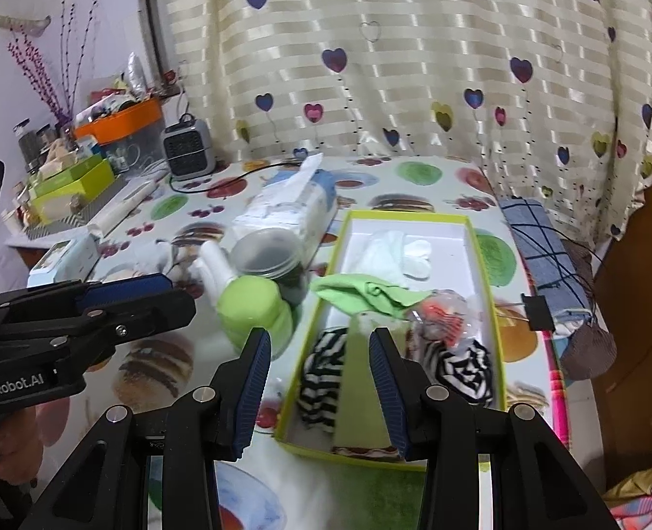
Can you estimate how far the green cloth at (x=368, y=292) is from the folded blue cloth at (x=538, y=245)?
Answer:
22.7 inches
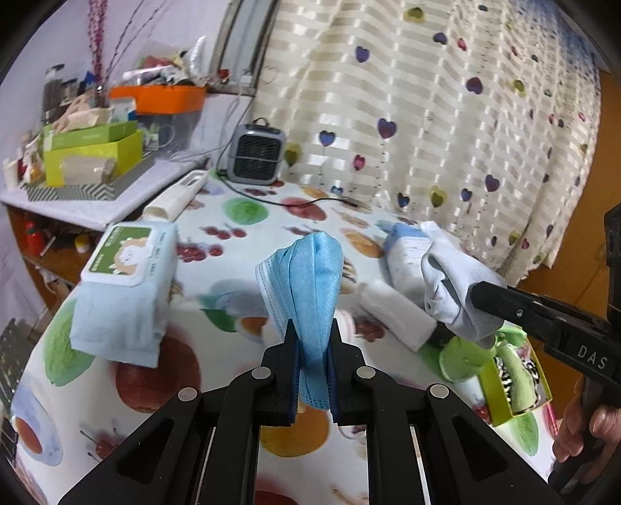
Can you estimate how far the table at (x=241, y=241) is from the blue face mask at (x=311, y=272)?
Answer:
10.3 inches
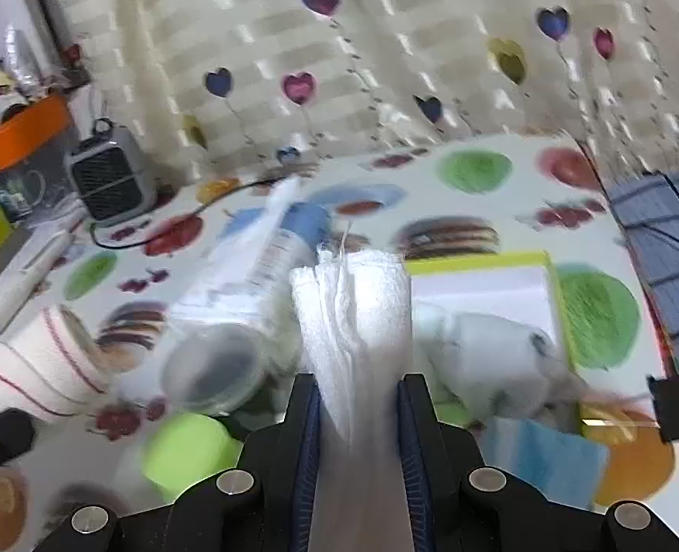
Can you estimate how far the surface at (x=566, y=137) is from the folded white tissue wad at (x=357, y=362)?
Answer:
20.2 inches
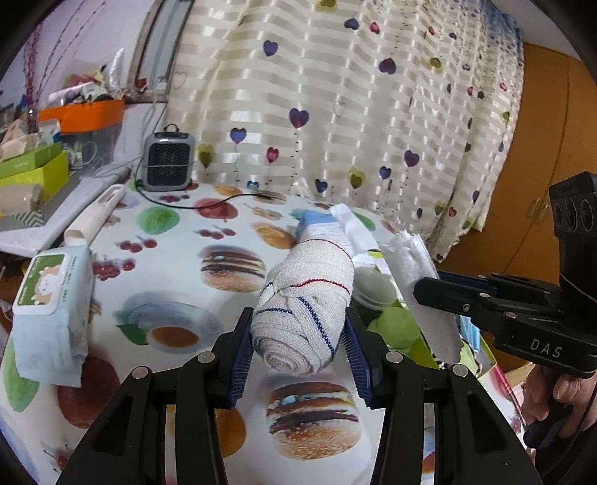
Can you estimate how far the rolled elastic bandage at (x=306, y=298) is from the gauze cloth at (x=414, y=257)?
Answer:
3.4 inches
